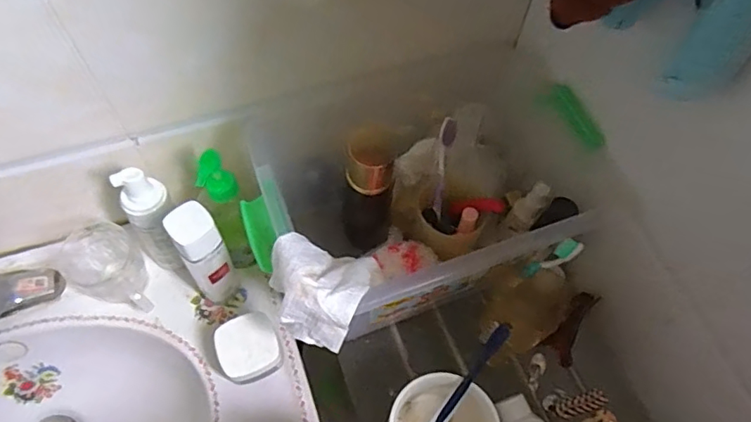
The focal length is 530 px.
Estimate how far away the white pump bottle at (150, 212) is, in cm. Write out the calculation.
Opposite edges: (126, 167), (177, 269)
Physical span ≈ 12.1 cm
Apparent span = sqrt((177 - 126)^2 + (269 - 167)^2) = 114 px
Depth = focal length * physical span / apparent span = 530 * 12.1 / 114 = 56.3 cm
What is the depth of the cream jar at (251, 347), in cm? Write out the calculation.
Opposite edges: (236, 316), (257, 377)
Physical span ≈ 6.9 cm
Apparent span = sqrt((257 - 236)^2 + (377 - 316)^2) = 65 px
Depth = focal length * physical span / apparent span = 530 * 6.9 / 65 = 56.3 cm
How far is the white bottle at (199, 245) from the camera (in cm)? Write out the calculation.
Opposite edges: (178, 206), (228, 297)
Physical span ≈ 10.8 cm
Apparent span = sqrt((228 - 178)^2 + (297 - 206)^2) = 104 px
Depth = focal length * physical span / apparent span = 530 * 10.8 / 104 = 55.0 cm
